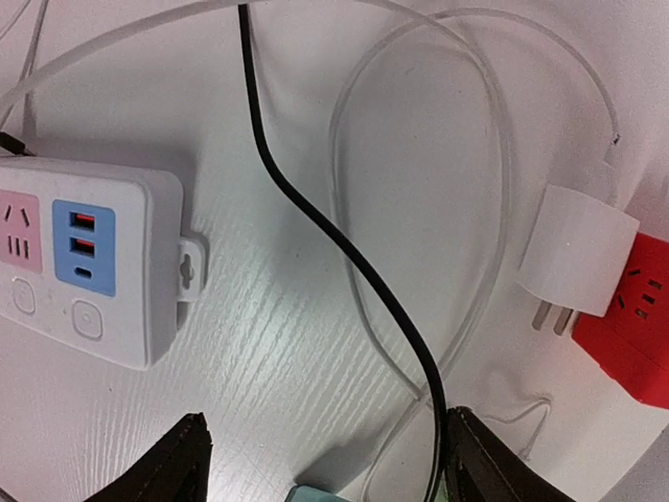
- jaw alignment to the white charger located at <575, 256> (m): right: 0.093, then up: 0.037
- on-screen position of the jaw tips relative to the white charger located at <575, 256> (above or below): below
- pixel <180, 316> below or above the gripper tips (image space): above
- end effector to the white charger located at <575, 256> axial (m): 0.038
